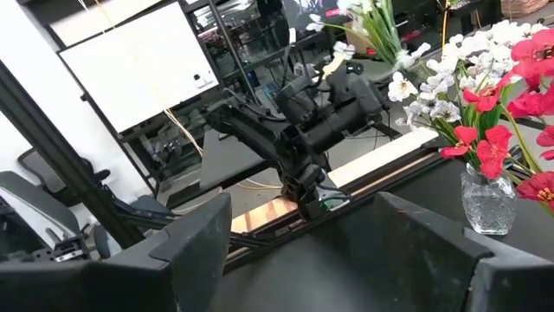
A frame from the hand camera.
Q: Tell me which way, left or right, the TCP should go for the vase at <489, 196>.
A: right
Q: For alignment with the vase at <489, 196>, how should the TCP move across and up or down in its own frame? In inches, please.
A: right: 11.9 inches / down: 5.9 inches
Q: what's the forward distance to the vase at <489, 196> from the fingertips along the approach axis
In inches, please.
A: 10.9 inches
